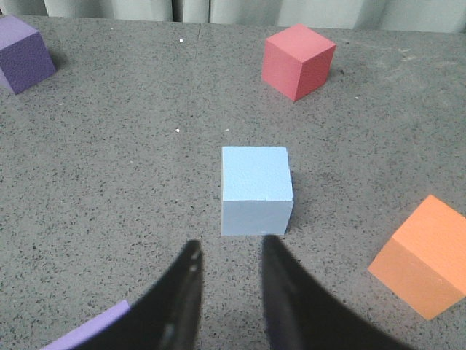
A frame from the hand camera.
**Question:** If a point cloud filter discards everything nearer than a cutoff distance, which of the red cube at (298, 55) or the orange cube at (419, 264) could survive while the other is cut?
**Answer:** the red cube

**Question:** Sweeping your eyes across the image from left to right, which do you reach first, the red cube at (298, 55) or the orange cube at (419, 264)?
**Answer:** the red cube

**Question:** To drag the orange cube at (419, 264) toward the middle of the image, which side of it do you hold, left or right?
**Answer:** left

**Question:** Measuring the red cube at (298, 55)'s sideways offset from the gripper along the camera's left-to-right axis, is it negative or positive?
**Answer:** positive

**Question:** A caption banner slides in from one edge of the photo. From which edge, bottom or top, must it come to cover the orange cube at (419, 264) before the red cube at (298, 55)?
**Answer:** bottom

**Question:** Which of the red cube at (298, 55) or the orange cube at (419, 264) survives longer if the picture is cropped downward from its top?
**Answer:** the orange cube

